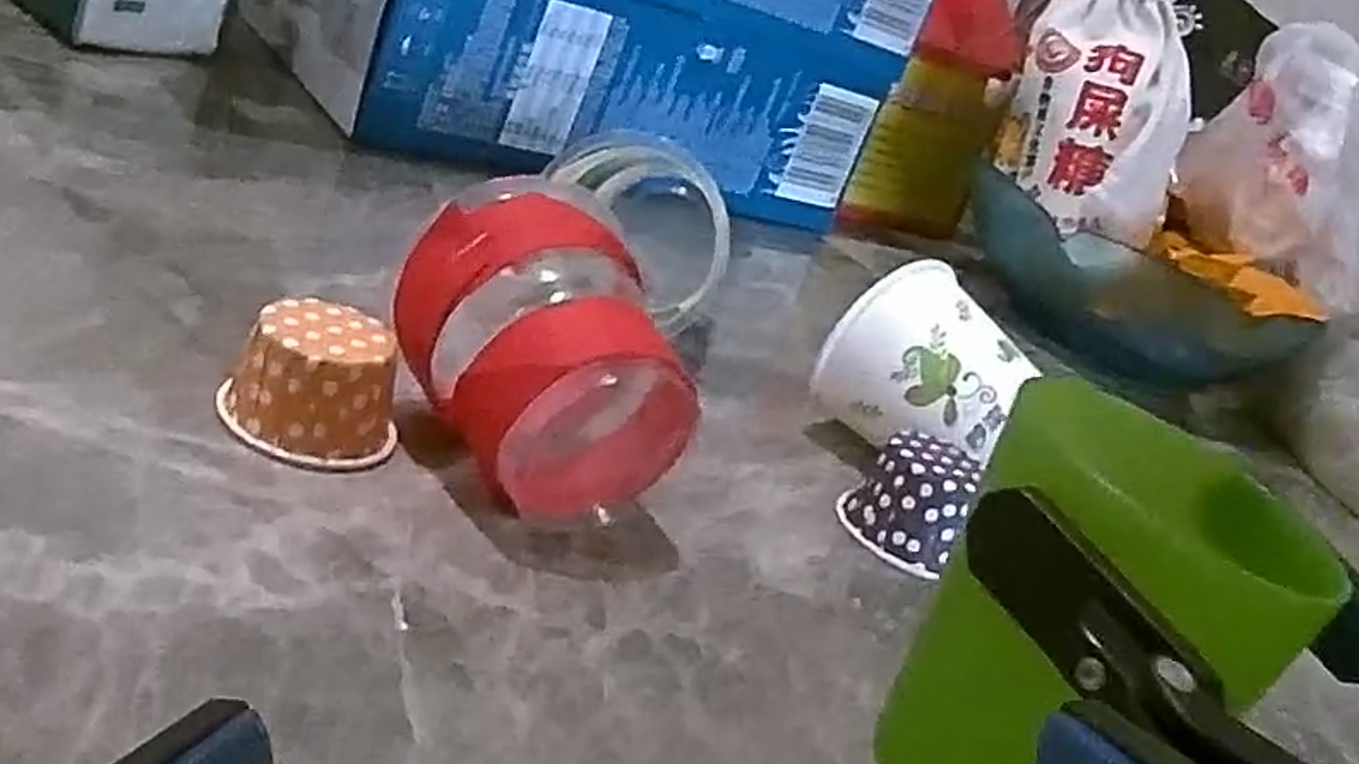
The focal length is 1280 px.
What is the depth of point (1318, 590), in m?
0.210
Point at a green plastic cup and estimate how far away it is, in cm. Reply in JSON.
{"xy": [1209, 581], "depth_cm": 19.7}
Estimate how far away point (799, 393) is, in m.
0.495
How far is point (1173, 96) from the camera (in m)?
0.681
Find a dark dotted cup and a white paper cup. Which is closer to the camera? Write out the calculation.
Dark dotted cup: pixel (922, 489), depth: about 38.4 cm
White paper cup: pixel (912, 357), depth: about 42.7 cm
Compare the depths: 38.4 < 42.7
Closer to the camera: dark dotted cup
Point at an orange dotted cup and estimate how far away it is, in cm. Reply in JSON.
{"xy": [304, 394], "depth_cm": 31.2}
